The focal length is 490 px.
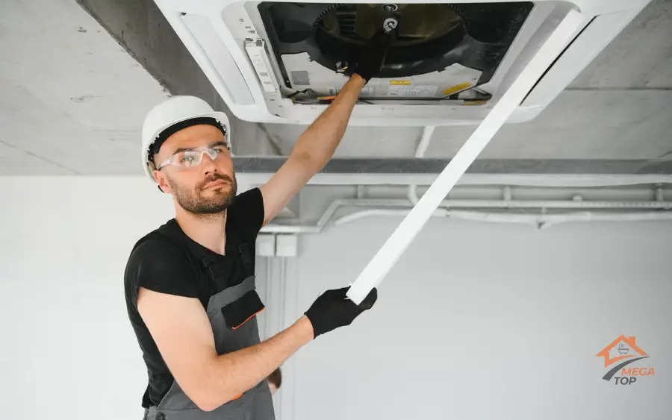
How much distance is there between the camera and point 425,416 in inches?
124

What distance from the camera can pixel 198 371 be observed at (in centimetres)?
94

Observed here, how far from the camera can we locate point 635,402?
3.18 meters

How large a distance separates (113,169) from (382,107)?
195 centimetres

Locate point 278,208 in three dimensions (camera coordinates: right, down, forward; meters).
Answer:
(-0.16, 0.00, 1.39)

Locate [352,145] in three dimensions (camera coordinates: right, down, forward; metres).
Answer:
(0.09, -0.34, 2.61)

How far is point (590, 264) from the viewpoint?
3.26m

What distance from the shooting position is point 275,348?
0.97m

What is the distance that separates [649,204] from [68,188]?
137 inches

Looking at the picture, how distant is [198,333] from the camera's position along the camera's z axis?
96 centimetres

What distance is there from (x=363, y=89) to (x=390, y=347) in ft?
7.91

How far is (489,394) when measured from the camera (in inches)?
125

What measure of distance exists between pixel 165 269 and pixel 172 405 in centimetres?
34

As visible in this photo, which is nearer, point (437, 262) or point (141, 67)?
point (141, 67)

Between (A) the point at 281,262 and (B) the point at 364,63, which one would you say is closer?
(B) the point at 364,63

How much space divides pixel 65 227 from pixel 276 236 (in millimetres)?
1225

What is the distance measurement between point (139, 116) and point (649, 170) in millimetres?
1681

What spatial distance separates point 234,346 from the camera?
1.14 m

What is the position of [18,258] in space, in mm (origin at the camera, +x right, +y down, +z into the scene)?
(-1845, 282, 2855)

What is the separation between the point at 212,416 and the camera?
1.10 meters

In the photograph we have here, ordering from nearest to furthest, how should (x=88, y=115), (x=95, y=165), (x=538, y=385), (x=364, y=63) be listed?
1. (x=364, y=63)
2. (x=88, y=115)
3. (x=95, y=165)
4. (x=538, y=385)

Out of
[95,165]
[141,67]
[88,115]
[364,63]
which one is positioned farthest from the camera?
[95,165]

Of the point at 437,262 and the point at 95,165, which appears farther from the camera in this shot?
the point at 437,262
